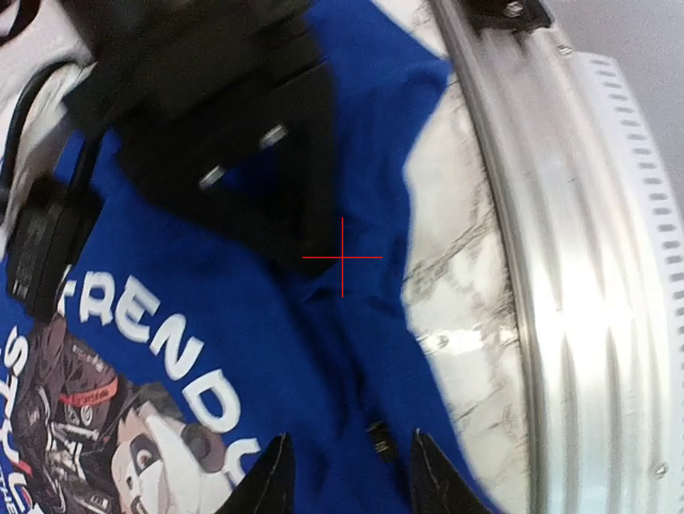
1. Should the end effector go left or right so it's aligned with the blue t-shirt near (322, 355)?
Looks like left.
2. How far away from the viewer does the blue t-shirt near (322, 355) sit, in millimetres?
It's 155 mm away.
